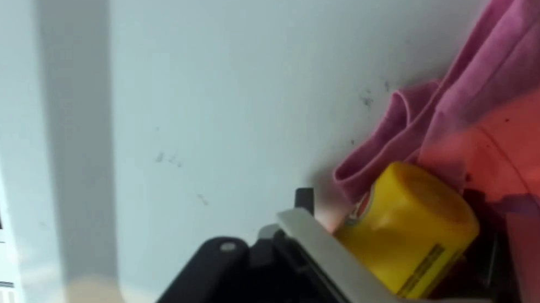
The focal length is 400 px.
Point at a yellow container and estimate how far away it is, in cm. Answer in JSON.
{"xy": [413, 225], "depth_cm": 13.1}
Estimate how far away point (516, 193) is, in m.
0.15
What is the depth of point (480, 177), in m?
0.15
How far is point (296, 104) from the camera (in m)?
0.15
